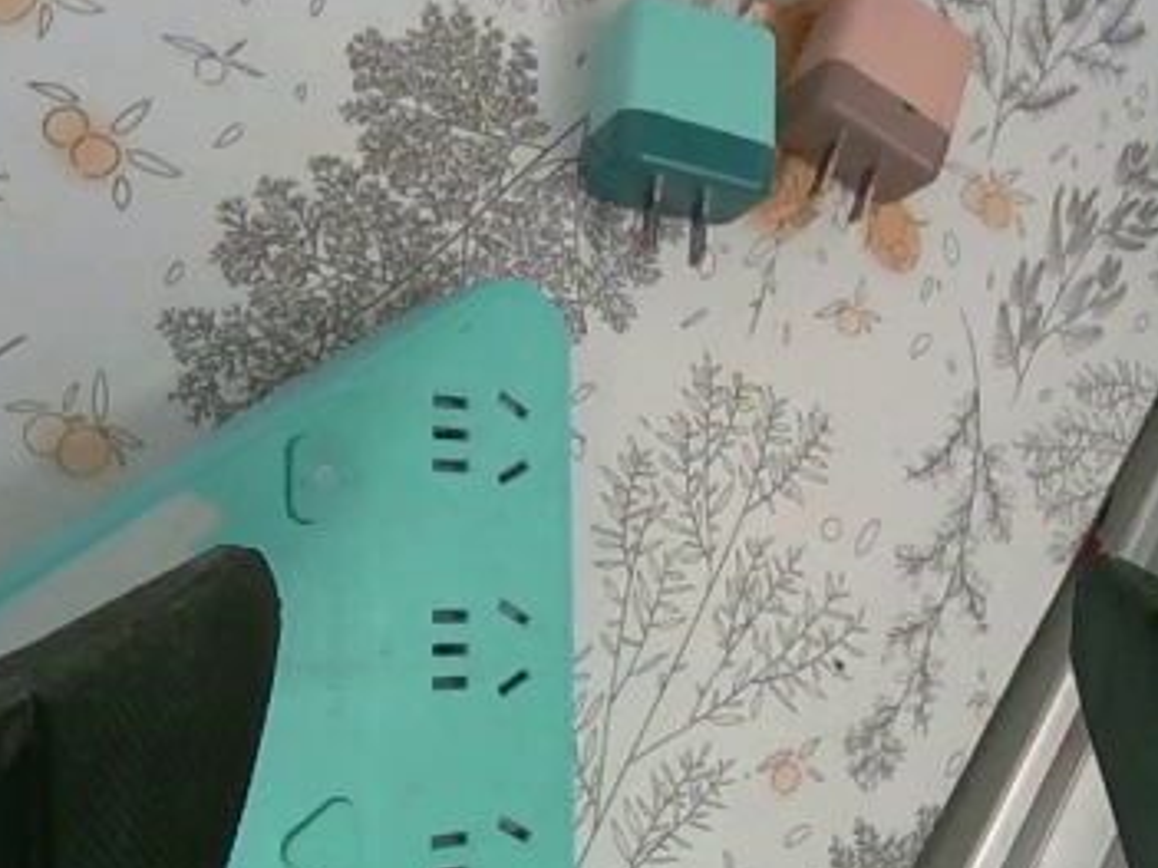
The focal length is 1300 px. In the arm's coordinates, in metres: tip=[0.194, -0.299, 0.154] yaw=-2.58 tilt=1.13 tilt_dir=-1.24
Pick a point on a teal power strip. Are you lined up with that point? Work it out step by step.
Teal power strip: at (400, 493)
Going straight down, the gripper lands at: (426, 622)
Offset right in the image ≈ -0.006 m
Offset up in the image ≈ 0.024 m
Image right, in the arm's axes = (cos(yaw), sin(yaw)) = (cos(-2.58), sin(-2.58)) = (-0.846, -0.533)
Image up, in the arm's axes = (-sin(yaw), cos(yaw)) = (0.533, -0.846)
Move = offset right × image right + offset up × image up = -0.006 × (-0.846, -0.533) + 0.024 × (0.533, -0.846) = (0.018, -0.017) m
New position = tip + move = (0.194, -0.299) + (0.018, -0.017) = (0.212, -0.316) m
Length of the move = √(0.018² + (-0.017)²) = 0.025 m
Lined up (within 0.02 m)? 0.025 ≥ 0.02, so no
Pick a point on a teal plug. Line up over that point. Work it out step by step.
Teal plug: at (681, 74)
Going straight down, the gripper lands at: (426, 622)
Offset right in the image ≈ 0.057 m
Offset up in the image ≈ 0.127 m
Image right, in the arm's axes = (cos(yaw), sin(yaw)) = (cos(-2.58), sin(-2.58)) = (-0.846, -0.533)
Image up, in the arm's axes = (-sin(yaw), cos(yaw)) = (0.533, -0.846)
Move = offset right × image right + offset up × image up = 0.057 × (-0.846, -0.533) + 0.127 × (0.533, -0.846) = (0.019, -0.138) m
New position = tip + move = (0.194, -0.299) + (0.019, -0.138) = (0.213, -0.437) m
Length of the move = √(0.019² + (-0.138)²) = 0.139 m
Lined up to begin with (within 0.02 m)? 0.139 ≥ 0.02, so no
